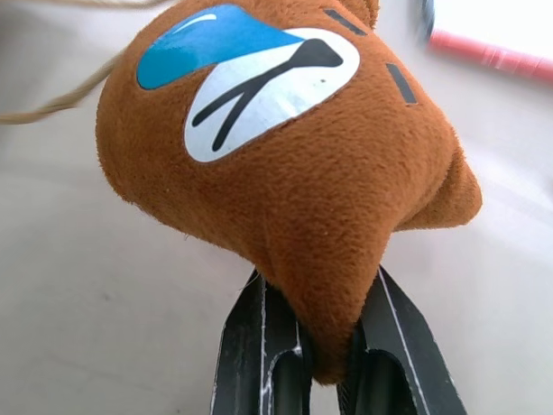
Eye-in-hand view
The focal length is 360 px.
The picture puts the surface at (176, 204) at a depth of 0.076 meters.
By my estimate, the surface at (395, 96) is 0.068 meters from the camera.
The scene depth at the surface at (152, 181) is 0.078 meters.
The surface at (196, 199) and the surface at (176, 204) are 0.008 meters apart.
A string stretched from the surface at (274, 69) to the surface at (395, 96) would measure 0.024 meters.
Straight-line distance, the surface at (371, 283) to the surface at (152, 181): 0.051 meters.
By my estimate, the surface at (310, 121) is 0.064 meters from the camera.
